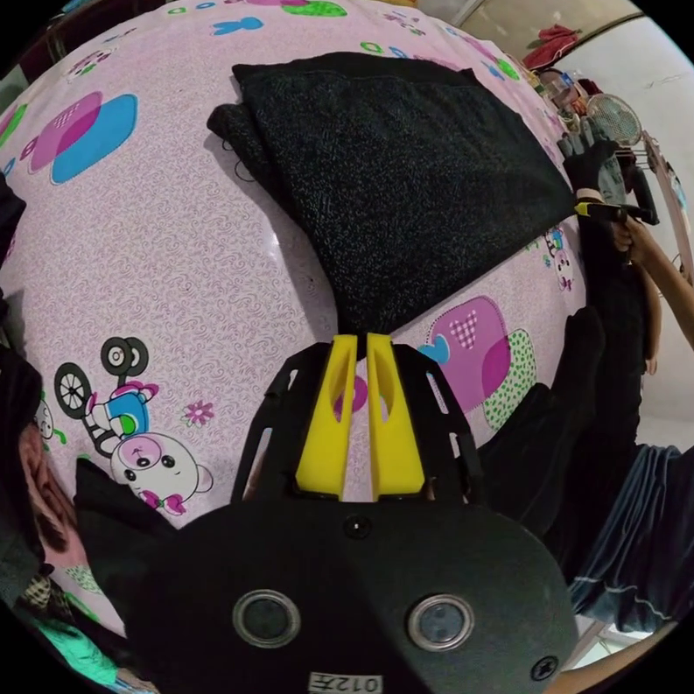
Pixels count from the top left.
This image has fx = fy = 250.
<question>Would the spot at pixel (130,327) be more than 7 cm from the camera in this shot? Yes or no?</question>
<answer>yes</answer>
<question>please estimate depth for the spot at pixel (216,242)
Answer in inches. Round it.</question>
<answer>8 in</answer>
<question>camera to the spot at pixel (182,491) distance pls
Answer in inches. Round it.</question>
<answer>7 in</answer>
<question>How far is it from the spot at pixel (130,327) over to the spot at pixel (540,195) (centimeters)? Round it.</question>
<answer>63 cm</answer>
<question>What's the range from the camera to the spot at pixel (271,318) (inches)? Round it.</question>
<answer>8 in</answer>
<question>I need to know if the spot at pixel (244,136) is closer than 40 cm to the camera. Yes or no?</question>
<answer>yes</answer>
